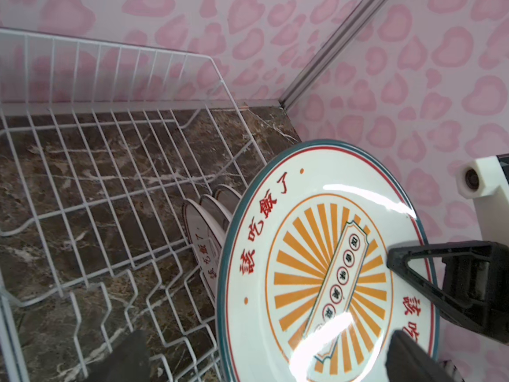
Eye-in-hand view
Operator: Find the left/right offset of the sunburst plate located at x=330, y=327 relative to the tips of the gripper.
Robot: Right 4.8 cm.
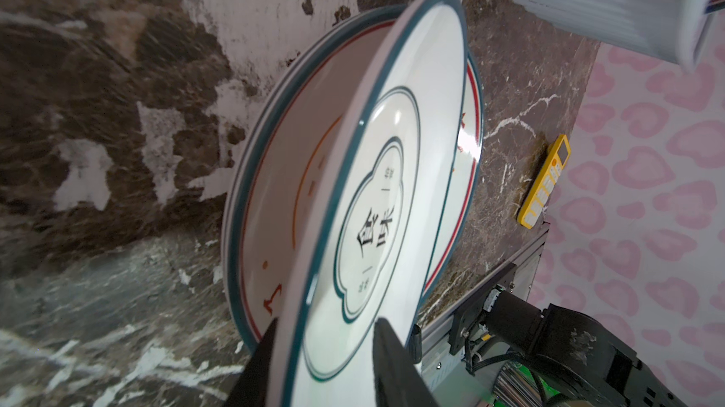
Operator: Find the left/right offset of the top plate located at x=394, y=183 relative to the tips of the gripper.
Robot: Right 3.2 cm.
